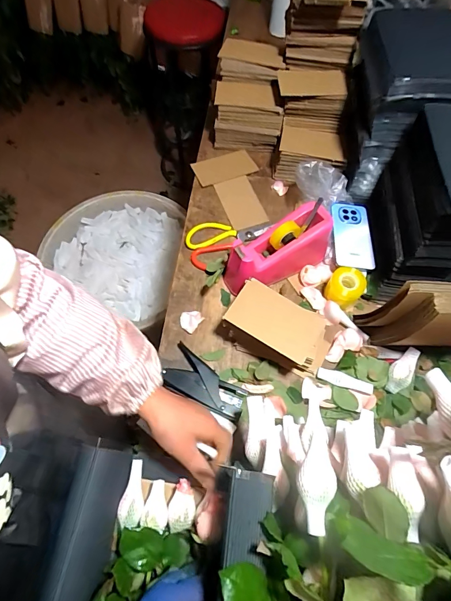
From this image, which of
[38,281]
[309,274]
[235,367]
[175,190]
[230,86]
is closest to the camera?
[38,281]

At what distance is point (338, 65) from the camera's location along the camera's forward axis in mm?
711

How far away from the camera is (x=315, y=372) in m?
0.602

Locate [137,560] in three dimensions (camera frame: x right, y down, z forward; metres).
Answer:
(-0.107, 0.315, 0.465)

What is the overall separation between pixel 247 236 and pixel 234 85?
34.8 cm

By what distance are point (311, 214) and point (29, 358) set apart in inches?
19.20

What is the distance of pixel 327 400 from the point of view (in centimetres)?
58.6

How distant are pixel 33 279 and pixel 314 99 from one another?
2.063ft

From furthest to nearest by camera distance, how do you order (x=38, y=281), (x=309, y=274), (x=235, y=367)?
(x=309, y=274) → (x=235, y=367) → (x=38, y=281)

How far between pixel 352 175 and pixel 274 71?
0.285 meters

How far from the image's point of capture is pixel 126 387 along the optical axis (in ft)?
1.408

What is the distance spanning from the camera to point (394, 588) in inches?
10.53

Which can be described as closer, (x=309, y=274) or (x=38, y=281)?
(x=38, y=281)

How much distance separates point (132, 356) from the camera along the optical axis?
46.0cm

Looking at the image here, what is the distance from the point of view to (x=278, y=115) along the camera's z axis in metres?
0.728

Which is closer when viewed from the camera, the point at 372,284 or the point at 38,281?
the point at 38,281

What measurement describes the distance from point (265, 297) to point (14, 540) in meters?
0.409

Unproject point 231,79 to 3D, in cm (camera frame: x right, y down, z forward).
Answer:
(1.4, -49.3, 75.5)

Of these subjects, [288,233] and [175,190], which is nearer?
[288,233]

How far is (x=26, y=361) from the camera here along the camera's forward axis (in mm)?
404

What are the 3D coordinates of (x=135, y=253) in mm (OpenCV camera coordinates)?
(-304, -162, 1203)

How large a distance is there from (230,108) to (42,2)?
6.135ft

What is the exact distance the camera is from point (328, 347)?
62.7 centimetres
